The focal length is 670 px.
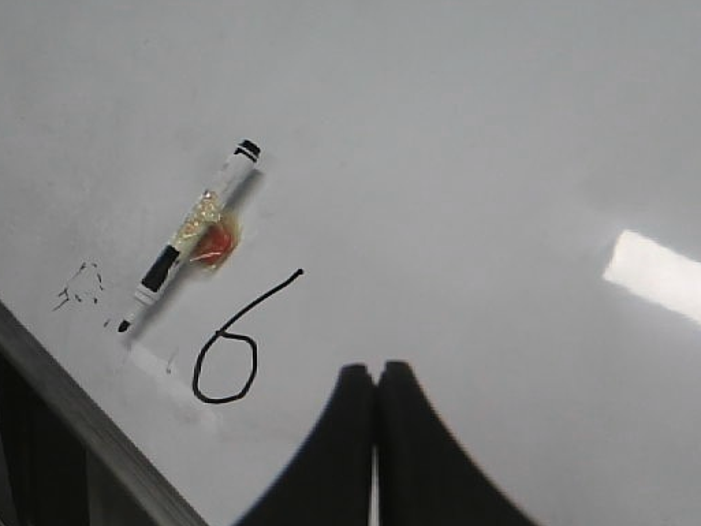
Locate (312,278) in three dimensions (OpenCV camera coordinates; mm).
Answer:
(-23, 9, 405)

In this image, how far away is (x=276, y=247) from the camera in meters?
0.421

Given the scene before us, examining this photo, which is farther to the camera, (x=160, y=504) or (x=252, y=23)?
(x=252, y=23)

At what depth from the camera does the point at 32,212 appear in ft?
1.649

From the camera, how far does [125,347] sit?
0.428 metres

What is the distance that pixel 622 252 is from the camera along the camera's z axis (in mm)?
353

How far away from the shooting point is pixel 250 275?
42.0 centimetres

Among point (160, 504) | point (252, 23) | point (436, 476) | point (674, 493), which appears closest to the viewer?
point (436, 476)

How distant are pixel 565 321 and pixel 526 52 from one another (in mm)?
178

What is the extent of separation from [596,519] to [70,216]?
1.277 ft

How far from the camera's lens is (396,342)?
14.71 inches

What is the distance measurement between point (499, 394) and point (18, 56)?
1.613 ft

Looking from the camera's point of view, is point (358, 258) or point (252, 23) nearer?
point (358, 258)

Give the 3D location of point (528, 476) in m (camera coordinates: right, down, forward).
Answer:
(0.086, 0.103, 0.328)

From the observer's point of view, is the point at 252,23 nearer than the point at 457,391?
No

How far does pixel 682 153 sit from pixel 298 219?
0.227 metres

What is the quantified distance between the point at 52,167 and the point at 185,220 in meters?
0.152

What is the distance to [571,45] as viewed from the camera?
40.7 centimetres

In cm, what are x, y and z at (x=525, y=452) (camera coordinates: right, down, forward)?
(8.6, 9.3, 33.2)

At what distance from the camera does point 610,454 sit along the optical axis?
0.320 m

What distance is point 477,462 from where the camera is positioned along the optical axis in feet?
1.110

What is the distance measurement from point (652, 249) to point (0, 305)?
0.420 metres

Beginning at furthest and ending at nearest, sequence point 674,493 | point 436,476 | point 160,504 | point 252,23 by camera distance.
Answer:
1. point 252,23
2. point 160,504
3. point 674,493
4. point 436,476
